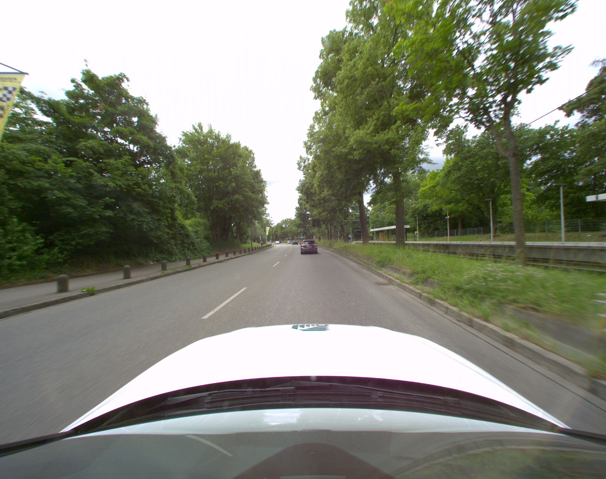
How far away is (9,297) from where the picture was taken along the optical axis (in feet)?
22.0

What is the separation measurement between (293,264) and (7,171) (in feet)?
41.9

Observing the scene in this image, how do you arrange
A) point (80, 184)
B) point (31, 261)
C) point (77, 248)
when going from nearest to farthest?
point (31, 261) → point (77, 248) → point (80, 184)

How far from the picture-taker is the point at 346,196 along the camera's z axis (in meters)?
14.1

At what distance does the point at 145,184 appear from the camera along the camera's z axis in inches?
538

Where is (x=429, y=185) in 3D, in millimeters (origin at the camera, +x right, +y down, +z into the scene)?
(19421, -8349, 36158)

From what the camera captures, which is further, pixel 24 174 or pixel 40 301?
pixel 24 174

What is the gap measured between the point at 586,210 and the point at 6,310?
34192mm

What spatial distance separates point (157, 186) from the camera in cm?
1382

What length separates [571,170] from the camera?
787 inches

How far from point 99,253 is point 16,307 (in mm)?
10145

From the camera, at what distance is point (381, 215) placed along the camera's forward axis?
70.6m

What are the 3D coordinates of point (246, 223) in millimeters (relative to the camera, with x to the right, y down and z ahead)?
(-13456, -3233, 50190)

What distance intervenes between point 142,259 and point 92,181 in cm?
640

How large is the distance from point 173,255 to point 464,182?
33.1m

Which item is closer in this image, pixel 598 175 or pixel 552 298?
pixel 552 298

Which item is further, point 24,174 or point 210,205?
point 210,205

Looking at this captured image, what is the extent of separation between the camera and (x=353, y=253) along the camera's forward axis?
56.7 feet

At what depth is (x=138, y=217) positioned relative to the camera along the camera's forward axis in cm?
1268

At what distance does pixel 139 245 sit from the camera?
17.0 m

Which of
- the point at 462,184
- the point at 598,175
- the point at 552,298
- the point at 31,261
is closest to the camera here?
the point at 552,298

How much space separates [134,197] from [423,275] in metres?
15.7

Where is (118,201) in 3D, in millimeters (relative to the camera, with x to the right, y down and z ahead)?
(-10784, -2095, 12976)
